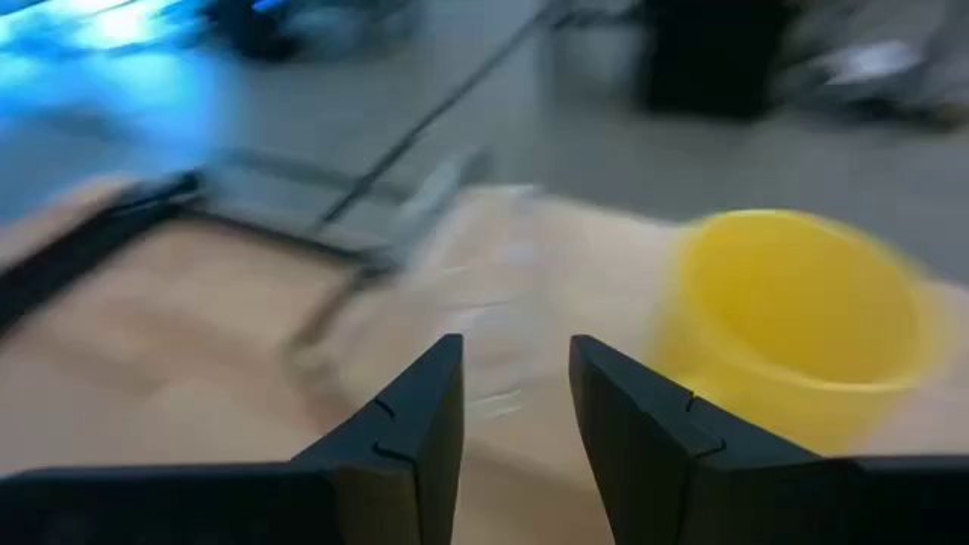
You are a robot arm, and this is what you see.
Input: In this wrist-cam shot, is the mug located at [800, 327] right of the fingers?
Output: yes
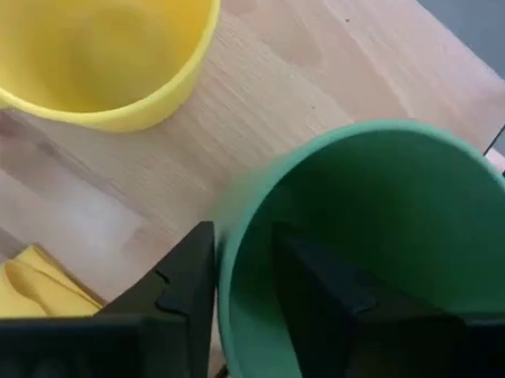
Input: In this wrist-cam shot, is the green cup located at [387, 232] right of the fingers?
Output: yes
